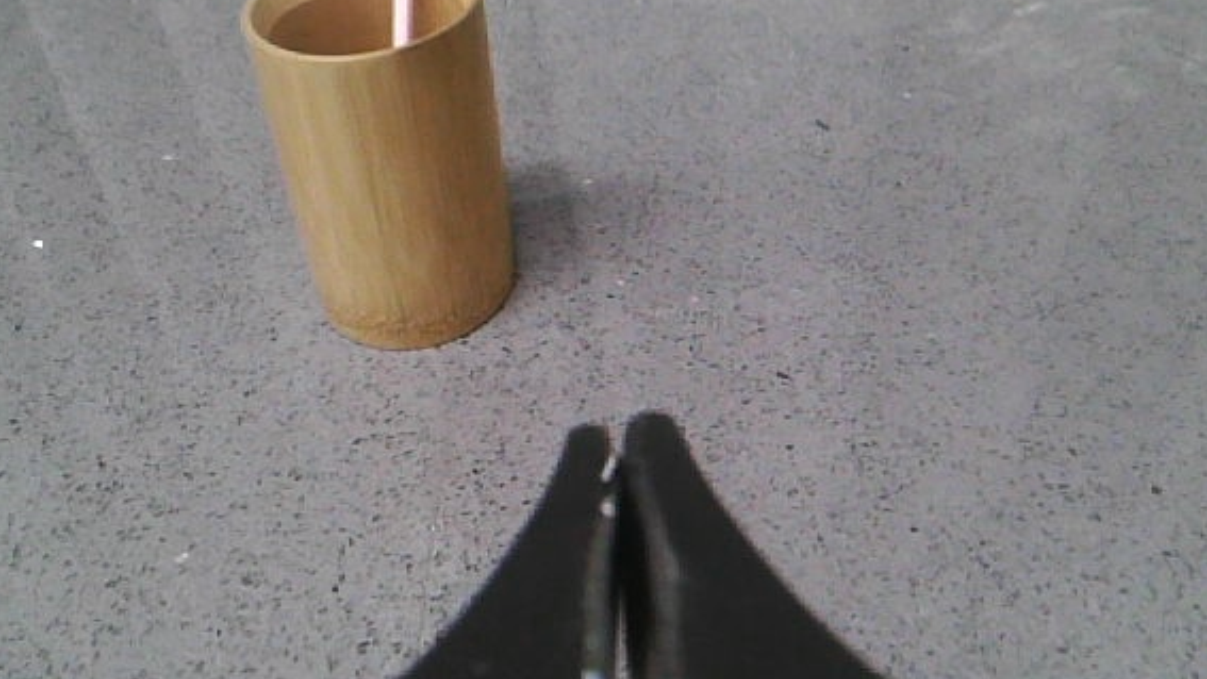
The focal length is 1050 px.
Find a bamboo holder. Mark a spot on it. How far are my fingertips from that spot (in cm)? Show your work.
Where the fingertips would meet: at (641, 501), depth ≈ 11.7 cm
Bamboo holder: at (382, 130), depth ≈ 33.8 cm
Ahead = object depth - fingertip depth = 33.8 - 11.7 = 22.1 cm
Right of the fingertips ≈ -7.8 cm
Down from the fingertips ≈ -5.9 cm
Distance = sqrt(ahead^2 + right^2 + down^2) = sqrt(22.1^2 + (-7.8)^2 + (-5.9)^2) = 24.2 cm
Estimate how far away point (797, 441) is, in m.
0.36
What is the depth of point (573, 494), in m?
0.09
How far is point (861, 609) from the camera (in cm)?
31.3
